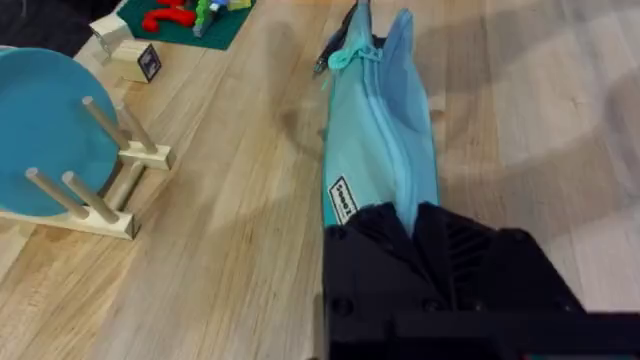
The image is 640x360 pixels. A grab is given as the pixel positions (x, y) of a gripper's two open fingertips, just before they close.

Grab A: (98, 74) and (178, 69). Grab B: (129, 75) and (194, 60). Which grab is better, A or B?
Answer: A

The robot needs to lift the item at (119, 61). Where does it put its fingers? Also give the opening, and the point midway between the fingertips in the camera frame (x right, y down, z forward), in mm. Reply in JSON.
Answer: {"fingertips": [[107, 78], [172, 61]], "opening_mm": 67, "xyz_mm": [-184, -119, 380]}

